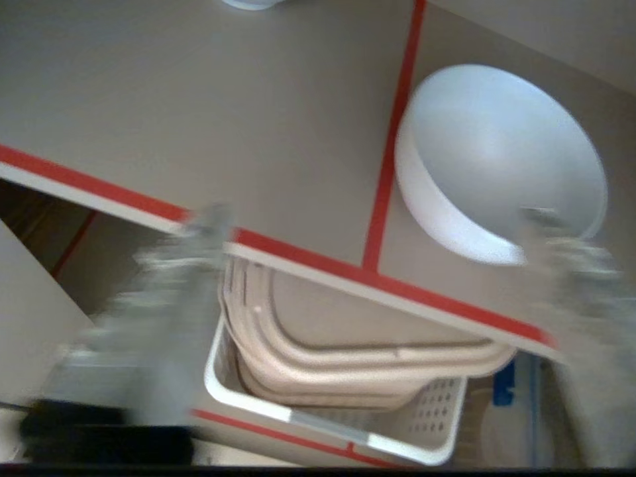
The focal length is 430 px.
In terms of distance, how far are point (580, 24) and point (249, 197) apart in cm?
31.7

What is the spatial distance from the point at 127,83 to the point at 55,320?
280mm

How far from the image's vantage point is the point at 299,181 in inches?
9.96

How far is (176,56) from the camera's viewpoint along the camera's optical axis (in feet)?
0.872

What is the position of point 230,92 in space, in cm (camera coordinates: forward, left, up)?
(26.6, 5.3, 8.9)

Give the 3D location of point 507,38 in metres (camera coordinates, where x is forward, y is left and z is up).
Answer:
(0.371, -0.167, 0.177)

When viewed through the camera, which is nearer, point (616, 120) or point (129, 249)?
point (616, 120)

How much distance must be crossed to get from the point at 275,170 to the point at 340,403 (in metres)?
0.278

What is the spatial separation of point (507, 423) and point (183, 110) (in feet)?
1.469

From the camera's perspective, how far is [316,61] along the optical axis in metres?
0.297

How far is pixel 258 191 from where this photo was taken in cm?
24.3

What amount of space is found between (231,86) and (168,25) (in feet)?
0.186

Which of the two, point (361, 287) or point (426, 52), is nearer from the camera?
point (361, 287)

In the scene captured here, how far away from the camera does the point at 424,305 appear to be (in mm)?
240

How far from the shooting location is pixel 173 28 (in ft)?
0.899

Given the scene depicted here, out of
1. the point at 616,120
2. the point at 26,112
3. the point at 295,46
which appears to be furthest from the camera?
the point at 616,120

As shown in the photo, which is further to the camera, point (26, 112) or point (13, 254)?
point (13, 254)

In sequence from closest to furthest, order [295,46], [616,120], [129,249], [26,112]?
[26,112]
[295,46]
[616,120]
[129,249]

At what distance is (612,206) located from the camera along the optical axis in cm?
31.1

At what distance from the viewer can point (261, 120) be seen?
0.264 m

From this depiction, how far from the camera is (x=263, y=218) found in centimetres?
23.7

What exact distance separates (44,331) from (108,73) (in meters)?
0.275

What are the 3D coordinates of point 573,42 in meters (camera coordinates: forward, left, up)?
(0.359, -0.220, 0.170)
